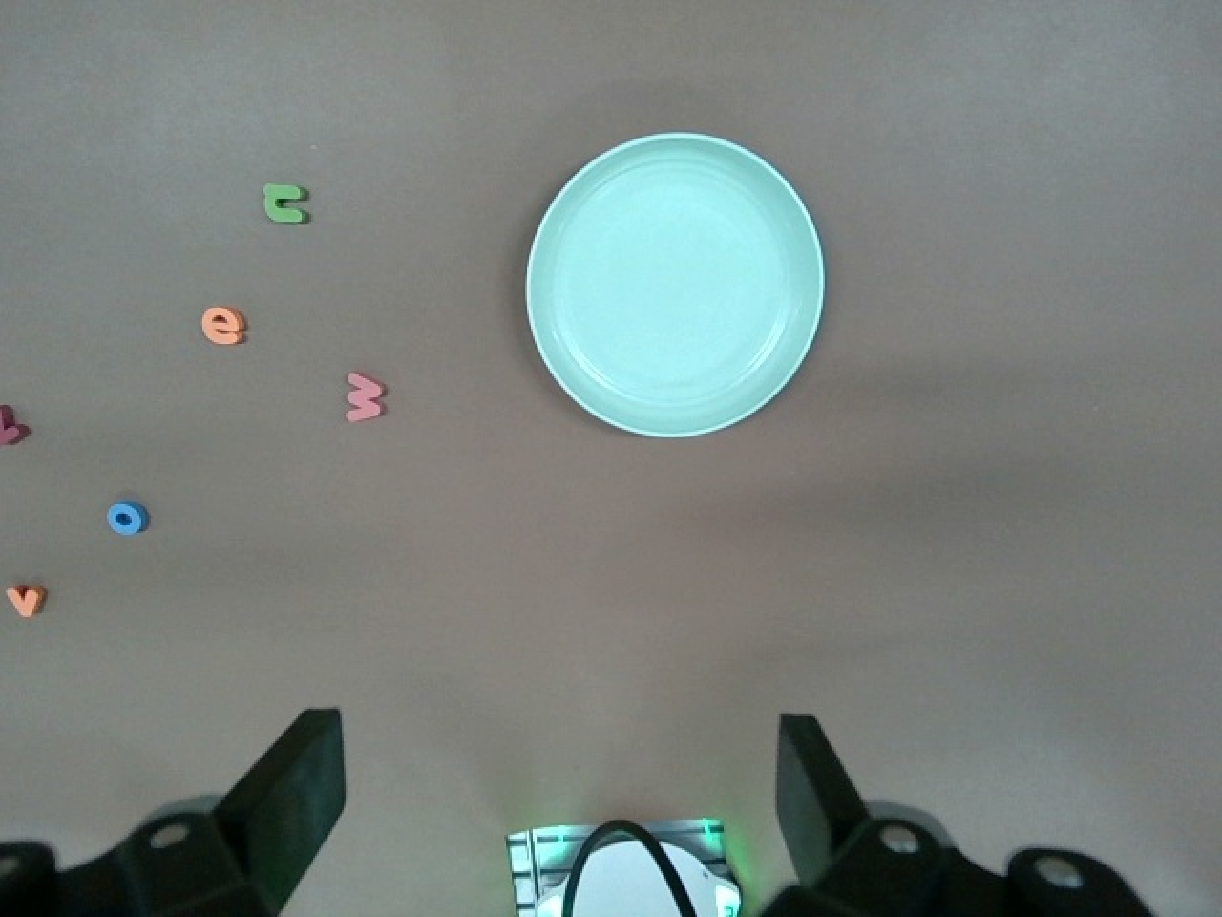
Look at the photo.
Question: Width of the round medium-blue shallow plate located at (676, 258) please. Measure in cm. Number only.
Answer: 19.7

